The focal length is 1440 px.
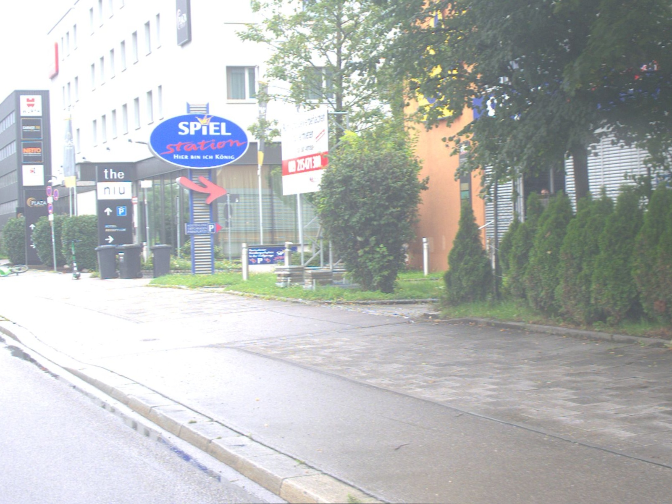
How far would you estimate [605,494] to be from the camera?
7586mm

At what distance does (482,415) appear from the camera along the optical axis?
10647mm

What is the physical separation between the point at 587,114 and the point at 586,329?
3.32 m

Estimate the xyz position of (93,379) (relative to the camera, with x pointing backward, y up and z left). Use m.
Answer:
(-15.91, -1.40, 2.68)

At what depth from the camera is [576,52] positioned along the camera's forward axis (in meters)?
18.4

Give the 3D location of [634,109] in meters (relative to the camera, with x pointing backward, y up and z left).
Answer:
(-18.30, 1.80, -3.79)

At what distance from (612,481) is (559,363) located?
5876mm

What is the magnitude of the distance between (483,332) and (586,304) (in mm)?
1948

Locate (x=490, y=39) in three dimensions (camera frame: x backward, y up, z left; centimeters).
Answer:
(-1862, 273, -200)

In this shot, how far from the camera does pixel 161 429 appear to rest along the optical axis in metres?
11.6

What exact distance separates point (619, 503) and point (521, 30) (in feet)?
34.4

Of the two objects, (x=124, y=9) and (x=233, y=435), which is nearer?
(x=233, y=435)

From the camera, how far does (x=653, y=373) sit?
486 inches

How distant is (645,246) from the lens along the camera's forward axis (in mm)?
14530

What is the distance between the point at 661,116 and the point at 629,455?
10.1m

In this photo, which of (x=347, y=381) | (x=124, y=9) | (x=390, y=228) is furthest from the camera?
(x=124, y=9)

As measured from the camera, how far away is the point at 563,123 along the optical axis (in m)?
18.1

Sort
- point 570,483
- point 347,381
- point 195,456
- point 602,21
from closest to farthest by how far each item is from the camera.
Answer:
point 570,483 < point 195,456 < point 347,381 < point 602,21

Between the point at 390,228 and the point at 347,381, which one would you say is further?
the point at 390,228

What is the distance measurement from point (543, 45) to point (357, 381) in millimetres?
5850

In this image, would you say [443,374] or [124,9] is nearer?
[443,374]

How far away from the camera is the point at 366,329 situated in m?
19.1

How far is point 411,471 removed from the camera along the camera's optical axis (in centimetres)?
865
